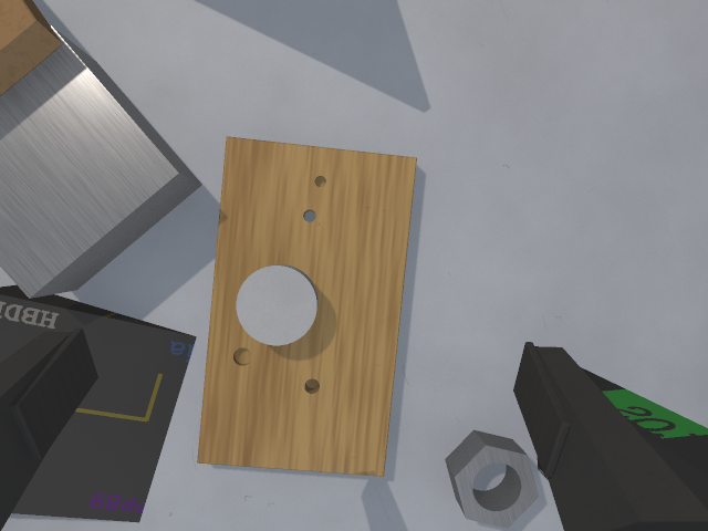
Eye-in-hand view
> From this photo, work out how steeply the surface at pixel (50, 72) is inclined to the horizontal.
approx. 0°
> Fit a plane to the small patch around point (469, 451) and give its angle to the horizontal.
approx. 89°
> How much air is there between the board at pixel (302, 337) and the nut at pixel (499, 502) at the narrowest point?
approx. 0.03m
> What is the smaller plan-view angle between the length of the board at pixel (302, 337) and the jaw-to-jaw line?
approx. 86°
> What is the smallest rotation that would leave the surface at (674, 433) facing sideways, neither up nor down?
approx. 0°
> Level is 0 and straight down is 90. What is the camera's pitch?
approx. 86°
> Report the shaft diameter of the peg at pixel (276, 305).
approx. 0.03m
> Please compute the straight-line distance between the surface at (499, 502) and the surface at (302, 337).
approx. 0.11m
